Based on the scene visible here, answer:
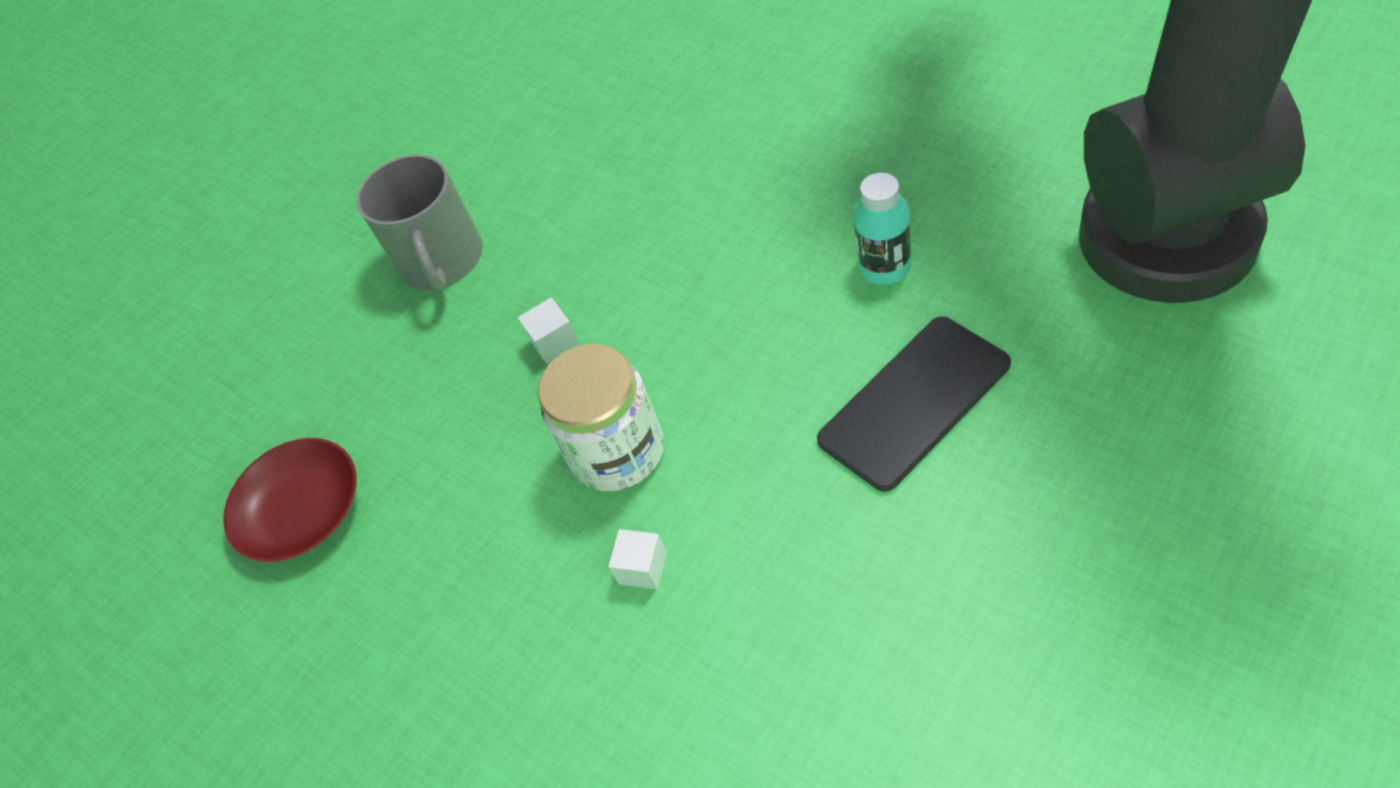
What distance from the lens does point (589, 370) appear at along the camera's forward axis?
0.817 metres

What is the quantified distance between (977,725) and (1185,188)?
407mm

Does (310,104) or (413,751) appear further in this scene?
(310,104)

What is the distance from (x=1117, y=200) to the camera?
84.2 centimetres

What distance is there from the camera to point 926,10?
1.129m

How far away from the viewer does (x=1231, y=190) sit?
2.607 feet

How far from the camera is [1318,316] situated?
2.770 feet

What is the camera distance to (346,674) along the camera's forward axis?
2.705 ft

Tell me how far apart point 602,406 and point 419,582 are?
0.701 ft

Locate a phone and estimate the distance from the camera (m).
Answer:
[913, 403], 0.857 m

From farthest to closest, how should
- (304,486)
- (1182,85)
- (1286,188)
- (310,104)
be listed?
(310,104), (304,486), (1286,188), (1182,85)

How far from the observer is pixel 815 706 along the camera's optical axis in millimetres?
746

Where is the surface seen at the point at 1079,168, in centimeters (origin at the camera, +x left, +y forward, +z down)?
(-33.8, 97.2, -20.1)

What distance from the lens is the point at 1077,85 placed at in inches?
40.53

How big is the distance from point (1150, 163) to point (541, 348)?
1.646ft

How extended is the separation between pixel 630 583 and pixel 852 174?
44.5cm

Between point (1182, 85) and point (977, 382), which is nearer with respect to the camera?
point (1182, 85)

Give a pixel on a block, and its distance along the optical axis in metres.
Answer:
(549, 330), 0.934 metres

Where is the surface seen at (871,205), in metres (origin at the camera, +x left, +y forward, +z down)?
(-0.138, 0.874, -0.151)
